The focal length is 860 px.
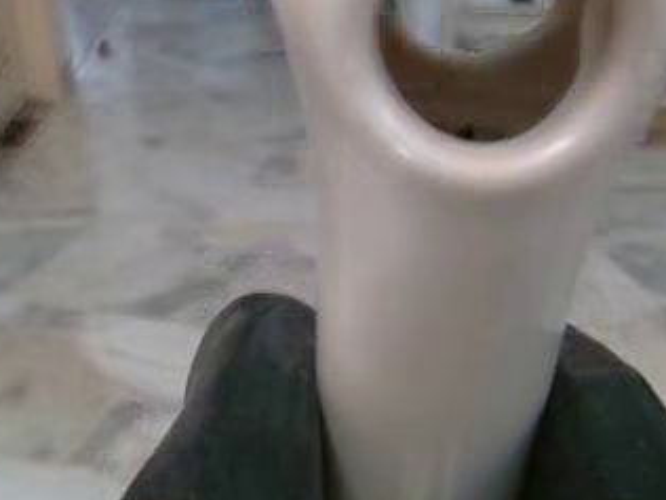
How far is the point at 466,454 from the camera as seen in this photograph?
7.3 centimetres

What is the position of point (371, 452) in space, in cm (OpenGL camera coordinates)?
(0.3, -1.7, -7.3)

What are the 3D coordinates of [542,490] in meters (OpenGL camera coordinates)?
(0.019, -0.022, -0.077)

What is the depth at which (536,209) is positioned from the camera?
0.199 ft

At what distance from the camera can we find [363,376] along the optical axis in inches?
2.75

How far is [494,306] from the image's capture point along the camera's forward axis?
6.4cm

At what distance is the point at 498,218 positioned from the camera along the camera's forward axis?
2.37 inches

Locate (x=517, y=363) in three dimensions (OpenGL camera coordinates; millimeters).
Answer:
(15, -9, -69)

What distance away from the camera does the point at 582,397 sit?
0.076 metres

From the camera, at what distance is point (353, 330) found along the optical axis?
0.226 ft

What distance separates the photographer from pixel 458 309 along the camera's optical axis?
0.064m

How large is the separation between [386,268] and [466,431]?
17 mm

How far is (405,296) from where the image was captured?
0.211 feet
